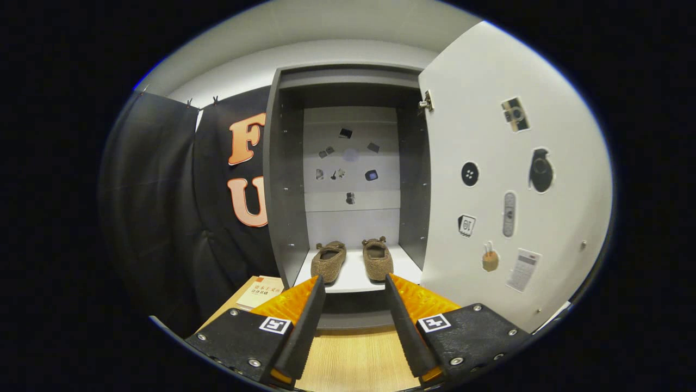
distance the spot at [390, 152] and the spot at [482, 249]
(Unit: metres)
Looks like 0.51 m.
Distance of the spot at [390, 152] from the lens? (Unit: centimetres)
About 61 cm from the camera.
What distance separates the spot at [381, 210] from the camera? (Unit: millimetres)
That's 634 mm.
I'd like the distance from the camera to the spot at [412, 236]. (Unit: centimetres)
That's 52 cm.
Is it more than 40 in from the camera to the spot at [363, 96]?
No.
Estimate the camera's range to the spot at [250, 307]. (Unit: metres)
That's 0.46 m.
